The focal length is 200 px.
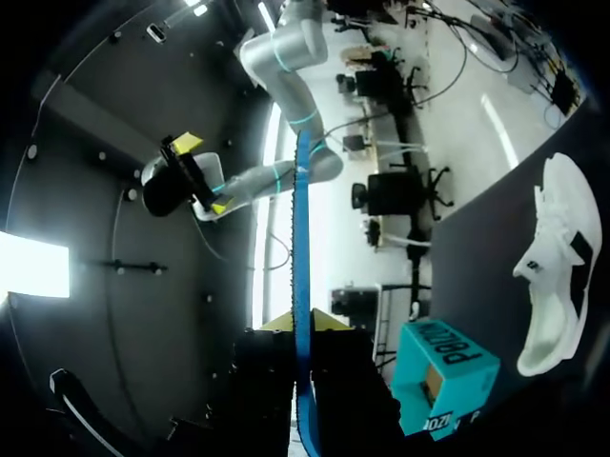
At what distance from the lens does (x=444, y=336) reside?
1.364 ft

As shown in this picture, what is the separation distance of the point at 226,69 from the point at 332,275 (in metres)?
4.395

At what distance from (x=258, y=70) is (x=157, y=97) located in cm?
256.4

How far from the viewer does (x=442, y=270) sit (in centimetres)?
61.4

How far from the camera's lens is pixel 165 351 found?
176.8 centimetres

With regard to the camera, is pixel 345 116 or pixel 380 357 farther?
pixel 345 116

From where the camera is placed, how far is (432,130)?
191.5 cm

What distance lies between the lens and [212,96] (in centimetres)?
261.3

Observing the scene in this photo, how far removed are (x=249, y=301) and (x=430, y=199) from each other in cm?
286.8

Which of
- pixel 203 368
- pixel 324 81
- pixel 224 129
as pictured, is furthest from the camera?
pixel 324 81

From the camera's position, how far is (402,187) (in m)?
1.817

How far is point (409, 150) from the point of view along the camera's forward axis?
267.2 centimetres

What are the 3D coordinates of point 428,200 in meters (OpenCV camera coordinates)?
(1.649, -0.449, 2.322)

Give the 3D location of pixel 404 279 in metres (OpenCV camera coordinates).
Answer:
(1.516, 0.700, 2.769)

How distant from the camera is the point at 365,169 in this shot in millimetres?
3170

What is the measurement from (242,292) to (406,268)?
260.3 cm
